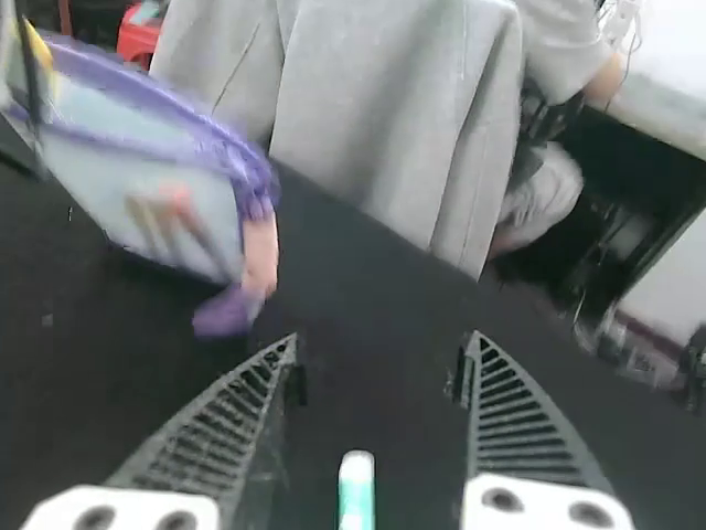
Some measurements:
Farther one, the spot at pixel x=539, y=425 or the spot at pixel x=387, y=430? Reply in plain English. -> The spot at pixel x=387, y=430, it's more distant.
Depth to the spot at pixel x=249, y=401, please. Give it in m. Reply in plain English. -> Somewhere near 0.102 metres.
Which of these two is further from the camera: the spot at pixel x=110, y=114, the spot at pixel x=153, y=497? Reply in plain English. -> It would be the spot at pixel x=110, y=114.
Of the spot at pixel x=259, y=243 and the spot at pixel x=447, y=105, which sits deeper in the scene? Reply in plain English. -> Farther: the spot at pixel x=447, y=105
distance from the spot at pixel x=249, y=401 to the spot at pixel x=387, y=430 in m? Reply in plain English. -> Around 0.253 metres.
